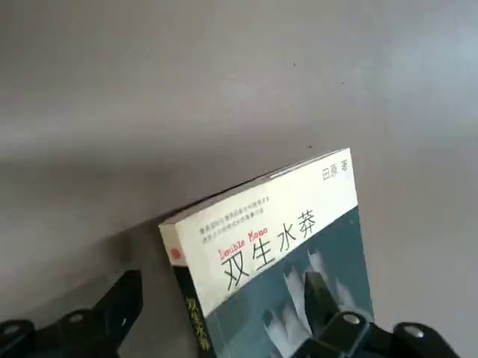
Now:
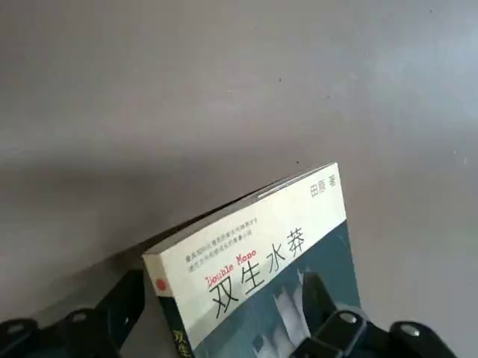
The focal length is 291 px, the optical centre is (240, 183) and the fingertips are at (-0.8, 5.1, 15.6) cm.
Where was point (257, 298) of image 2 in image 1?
[267, 275]
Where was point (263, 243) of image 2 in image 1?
[274, 222]
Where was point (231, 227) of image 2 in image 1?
[244, 204]
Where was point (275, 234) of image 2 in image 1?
[286, 214]
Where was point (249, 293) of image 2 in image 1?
[260, 269]
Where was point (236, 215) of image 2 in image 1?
[248, 193]
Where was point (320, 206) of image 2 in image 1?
[332, 190]
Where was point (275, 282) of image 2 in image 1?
[286, 261]
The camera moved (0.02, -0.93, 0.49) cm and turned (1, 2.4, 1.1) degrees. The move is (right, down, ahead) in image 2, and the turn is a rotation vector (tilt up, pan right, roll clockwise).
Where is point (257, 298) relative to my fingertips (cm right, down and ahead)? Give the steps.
In image 1: (267, 275)
Lens distortion: small
Without the rotation = (267, 275) rotated by (-1, -2.4, -1.1) degrees = (257, 280)
Disparity in y = 280 - 298 = -18 px
Pixels from centre = 280 - 183 = 97 px
Depth = (focal length * move down - pixels from centre * move ahead) / disparity = (291 * (-0.93) - 97 * 0.49) / (-18) = (-270.63 - 47.53) / (-18) = -318.16 / (-18) = 17.7 cm
Right of the camera = (x - centre x) * depth / focal length = (257 - 240) * 17.7 / 291 = 1.0 cm
Down from the camera = (y - centre y) * depth / focal length = (298 - 183) * 17.7 / 291 = 7.0 cm
From the fingertips = (right, down, depth) - fingertips = (1.0, 7.0, 17.7) - (-0.8, 5.1, 15.6) = (1.8, 1.9, 2.1) cm
If I closed now, would that point be between the fingertips? no
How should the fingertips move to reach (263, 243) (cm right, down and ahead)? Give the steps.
In image 1: (274, 222)
Lens distortion: small
Without the rotation = (274, 222) rotated by (-1, -2.4, -1.1) degrees = (263, 226)
Disparity in y = 226 - 243 = -17 px
Pixels from centre = 226 - 183 = 43 px
Depth = (focal length * move down - pixels from centre * move ahead) / disparity = (291 * (-0.93) - 43 * 0.49) / (-17) = (-270.63 - 21.07) / (-17) = -291.7 / (-17) = 17.2 cm
Right of the camera = (x - centre x) * depth / focal length = (263 - 240) * 17.2 / 291 = 1.4 cm
Down from the camera = (y - centre y) * depth / focal length = (243 - 183) * 17.2 / 291 = 3.5 cm
From the fingertips = (right, down, depth) - fingertips = (1.4, 3.5, 17.2) - (-0.8, 5.1, 15.6) = (2.2, -1.6, 1.6) cm
If I closed now, would that point be between the fingertips? no
